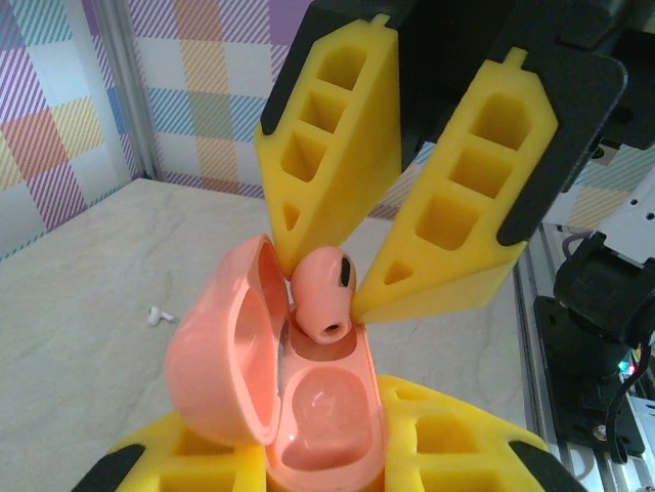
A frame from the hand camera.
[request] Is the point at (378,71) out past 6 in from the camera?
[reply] No.
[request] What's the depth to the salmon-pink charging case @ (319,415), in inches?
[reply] About 2.9 in.
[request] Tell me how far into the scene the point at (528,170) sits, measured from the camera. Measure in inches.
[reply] Estimated at 3.0 in.
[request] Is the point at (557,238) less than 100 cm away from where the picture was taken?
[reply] Yes.
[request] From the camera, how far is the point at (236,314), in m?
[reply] 0.062 m, roughly.
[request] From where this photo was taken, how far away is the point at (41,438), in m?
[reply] About 0.360 m from the camera.
